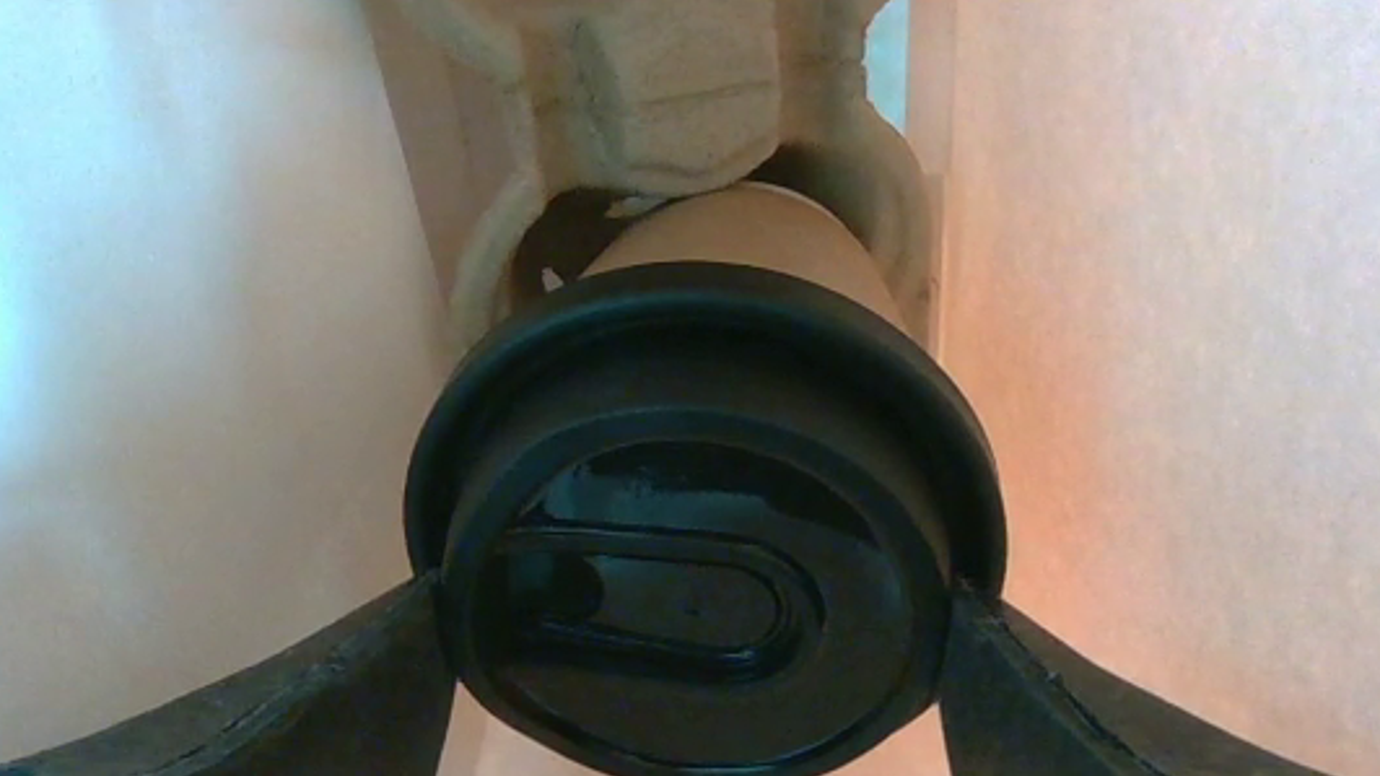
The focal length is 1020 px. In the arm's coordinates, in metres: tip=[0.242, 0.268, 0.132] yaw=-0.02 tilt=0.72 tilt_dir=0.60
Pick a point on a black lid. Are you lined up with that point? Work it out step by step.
Black lid: at (693, 538)
Where the gripper would land if lowered vertically: (691, 601)
Gap right in the image ≈ -0.005 m
Gap up in the image ≈ 0.018 m
Image right, in the arm's axes = (cos(yaw), sin(yaw)) = (cos(-0.02), sin(-0.02)) = (1.000, -0.020)
Image up, in the arm's axes = (-sin(yaw), cos(yaw)) = (0.020, 1.000)
Move = gap right × image right + gap up × image up = -0.005 × (1.000, -0.020) + 0.018 × (0.020, 1.000) = (-0.005, 0.018) m
Target = tip + move = (0.242, 0.268) + (-0.005, 0.018) = (0.237, 0.286) m
Length of the move = √((-0.005)² + 0.018²) = 0.019 m
Lined up (within 0.02 m)? 0.019 < 0.02, so yes
